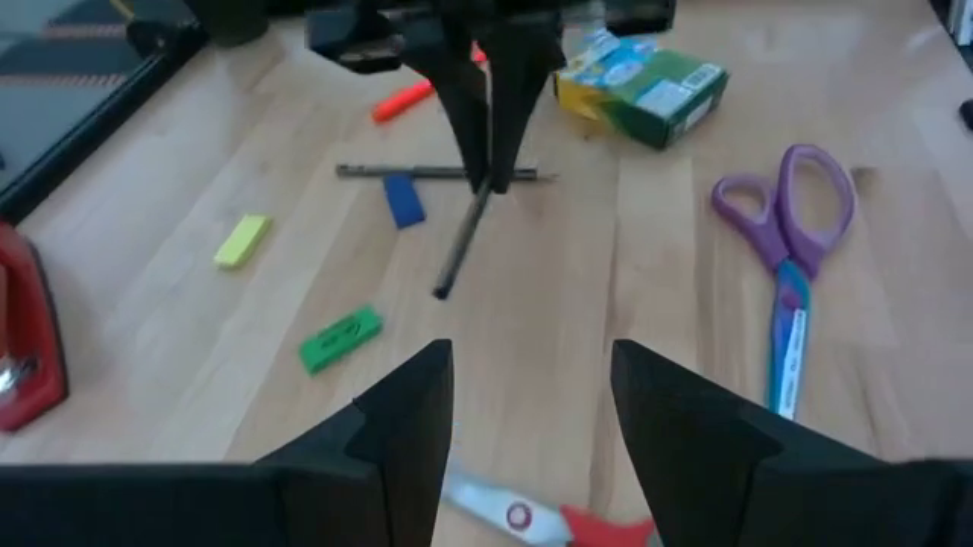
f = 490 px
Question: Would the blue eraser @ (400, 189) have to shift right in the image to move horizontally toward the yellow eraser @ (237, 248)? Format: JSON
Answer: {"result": "no"}

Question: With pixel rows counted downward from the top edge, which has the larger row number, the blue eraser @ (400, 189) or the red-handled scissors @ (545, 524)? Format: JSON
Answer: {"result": "the red-handled scissors"}

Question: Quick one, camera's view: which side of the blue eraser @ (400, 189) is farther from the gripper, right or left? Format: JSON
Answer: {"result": "left"}

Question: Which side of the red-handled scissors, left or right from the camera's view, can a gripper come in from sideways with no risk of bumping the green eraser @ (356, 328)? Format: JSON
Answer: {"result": "right"}

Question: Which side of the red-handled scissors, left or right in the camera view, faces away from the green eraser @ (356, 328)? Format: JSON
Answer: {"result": "right"}

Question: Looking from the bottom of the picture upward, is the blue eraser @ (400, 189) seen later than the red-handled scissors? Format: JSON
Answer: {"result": "yes"}

